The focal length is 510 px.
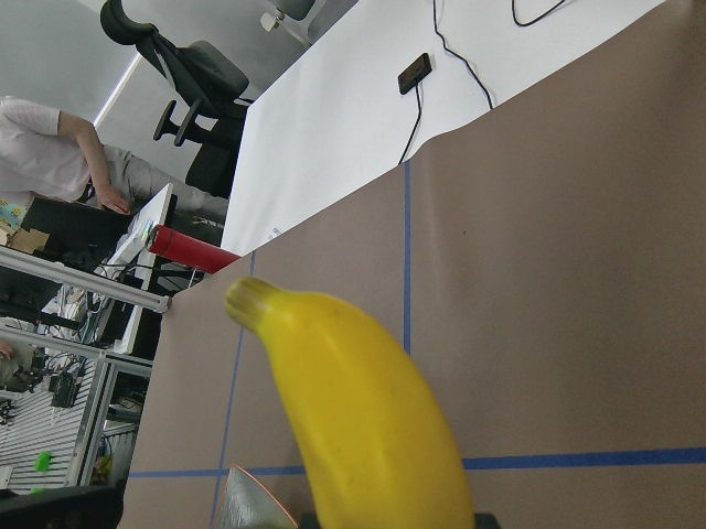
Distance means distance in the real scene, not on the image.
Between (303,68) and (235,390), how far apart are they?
0.91m

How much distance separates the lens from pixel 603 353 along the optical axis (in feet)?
1.38

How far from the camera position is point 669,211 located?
417 millimetres

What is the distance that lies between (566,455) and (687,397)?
0.10 meters

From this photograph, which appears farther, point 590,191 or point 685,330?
point 590,191

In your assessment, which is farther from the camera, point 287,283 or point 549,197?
point 287,283

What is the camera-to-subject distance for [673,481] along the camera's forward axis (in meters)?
0.35

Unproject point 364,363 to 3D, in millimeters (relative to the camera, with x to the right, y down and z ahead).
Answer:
(3, 26, 133)

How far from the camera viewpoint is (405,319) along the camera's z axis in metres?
0.61

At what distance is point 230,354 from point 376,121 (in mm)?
529

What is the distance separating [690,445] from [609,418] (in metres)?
0.06

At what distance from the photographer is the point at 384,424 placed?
4.82 inches

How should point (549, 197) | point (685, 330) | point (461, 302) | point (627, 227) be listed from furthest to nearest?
point (461, 302)
point (549, 197)
point (627, 227)
point (685, 330)

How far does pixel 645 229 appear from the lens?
16.82 inches

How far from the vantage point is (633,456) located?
1.240 ft

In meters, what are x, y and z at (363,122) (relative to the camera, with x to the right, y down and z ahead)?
(0.021, -0.288, 1.046)

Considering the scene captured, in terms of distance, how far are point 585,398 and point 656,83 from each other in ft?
0.96

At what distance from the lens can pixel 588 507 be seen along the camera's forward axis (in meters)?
0.39

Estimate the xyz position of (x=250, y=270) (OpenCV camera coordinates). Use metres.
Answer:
(-0.194, 0.015, 0.966)

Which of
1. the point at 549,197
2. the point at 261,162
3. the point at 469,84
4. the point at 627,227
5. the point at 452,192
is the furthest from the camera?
the point at 261,162

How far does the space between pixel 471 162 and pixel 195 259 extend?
73.5 centimetres

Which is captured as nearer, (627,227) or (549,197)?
(627,227)

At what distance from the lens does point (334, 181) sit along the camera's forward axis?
1056 mm
